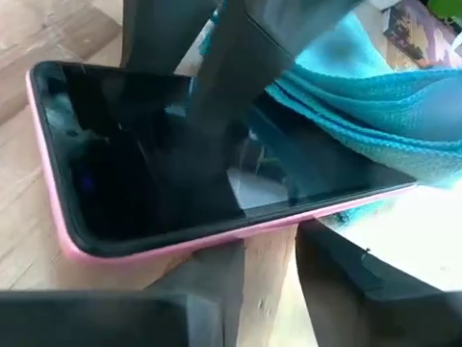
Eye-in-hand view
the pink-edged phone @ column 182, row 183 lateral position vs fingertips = left 2.7 cm
